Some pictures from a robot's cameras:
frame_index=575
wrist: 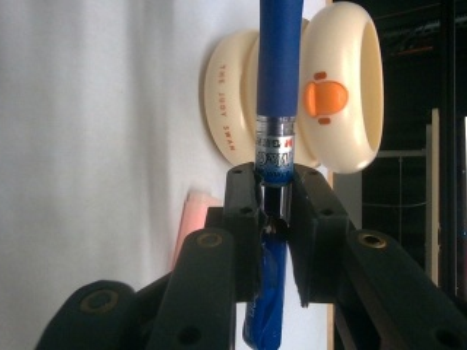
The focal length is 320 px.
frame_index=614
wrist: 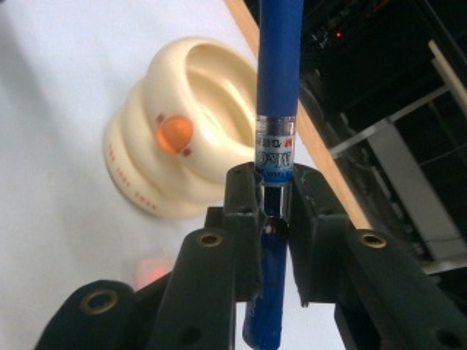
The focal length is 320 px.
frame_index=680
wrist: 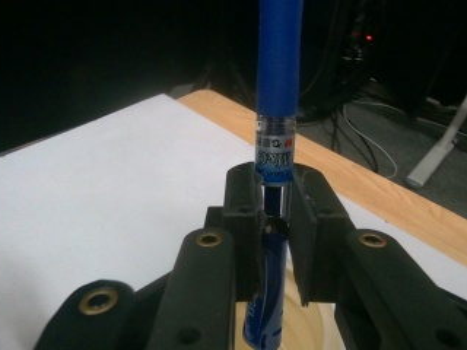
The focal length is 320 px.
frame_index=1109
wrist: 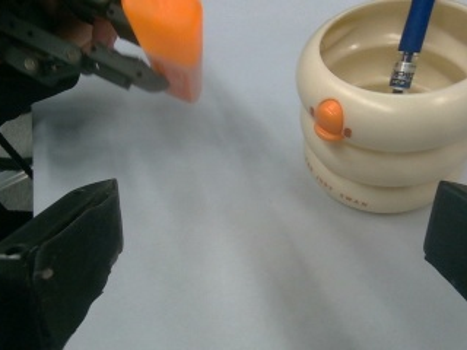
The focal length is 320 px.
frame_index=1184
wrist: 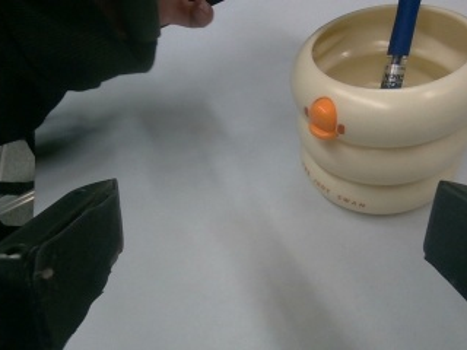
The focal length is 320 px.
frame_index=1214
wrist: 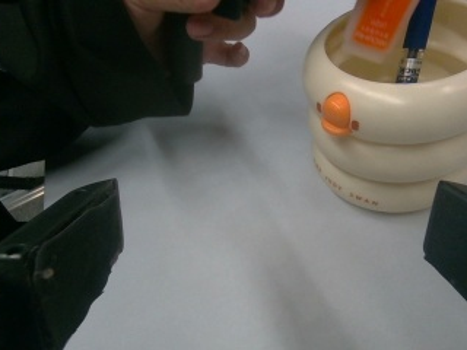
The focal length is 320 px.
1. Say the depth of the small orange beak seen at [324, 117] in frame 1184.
0.156 m
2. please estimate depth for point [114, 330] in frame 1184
0.209 m
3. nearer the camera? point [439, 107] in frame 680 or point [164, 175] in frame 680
Point [164, 175] in frame 680
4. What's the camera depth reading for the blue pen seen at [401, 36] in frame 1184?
0.176 m
